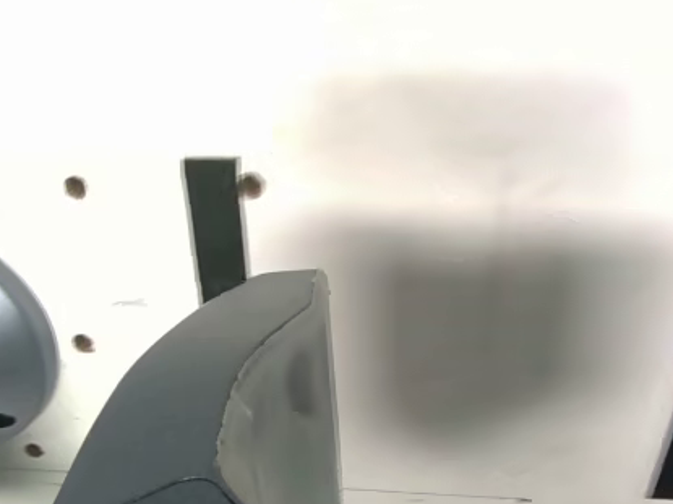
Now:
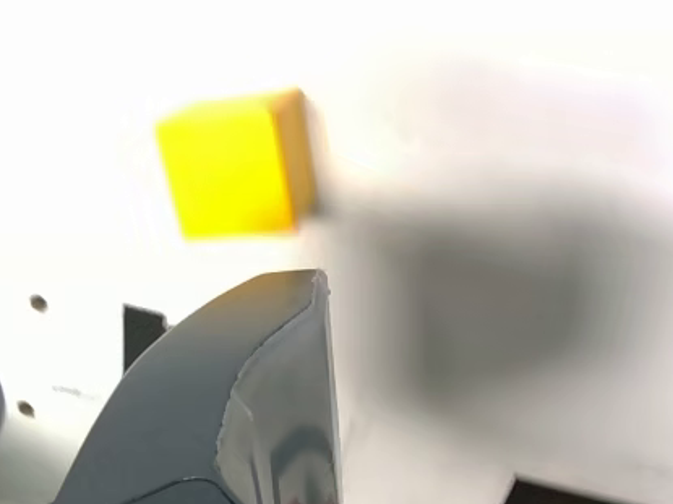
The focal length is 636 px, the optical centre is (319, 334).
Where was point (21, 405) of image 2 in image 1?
[78, 341]
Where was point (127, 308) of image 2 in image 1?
[189, 163]
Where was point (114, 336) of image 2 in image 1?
[176, 207]
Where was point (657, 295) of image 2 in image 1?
out of view
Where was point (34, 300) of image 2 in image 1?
[70, 183]
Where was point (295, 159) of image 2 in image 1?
out of view
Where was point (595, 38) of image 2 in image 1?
out of view
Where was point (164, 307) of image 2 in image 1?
[233, 149]
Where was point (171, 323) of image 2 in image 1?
[245, 170]
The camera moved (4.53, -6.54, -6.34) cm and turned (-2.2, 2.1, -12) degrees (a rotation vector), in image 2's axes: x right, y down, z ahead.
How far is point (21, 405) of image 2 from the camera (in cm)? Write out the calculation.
Same point in image 1: (78, 341)
Lens distortion: small
With the camera's turn undone = (78, 341) rotated by (2.2, -2.1, 12) degrees = (57, 263)
Disparity in y = 263 - 405 = -142 px
Pixels from centre = 263 - 334 = -71 px
Depth = (focal length * move down - pixels from centre * move ahead) / disparity = (636 * (-6.54) - (-71) * (-6.34)) / (-142) = (-4159.44 - 450.14) / (-142) = -4609.58 / (-142) = 32.5 cm
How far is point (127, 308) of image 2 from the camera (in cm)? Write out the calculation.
Same point in image 1: (189, 163)
Lens distortion: small
With the camera's turn undone = (189, 163) rotated by (2.2, -2.1, 12) degrees = (205, 109)
Disparity in y = 109 - 308 = -199 px
Pixels from centre = 109 - 334 = -225 px
Depth = (focal length * move down - pixels from centre * move ahead) / disparity = (636 * (-6.54) - (-225) * (-6.34)) / (-199) = (-4159.44 - 1426.5) / (-199) = -5585.94 / (-199) = 28.1 cm
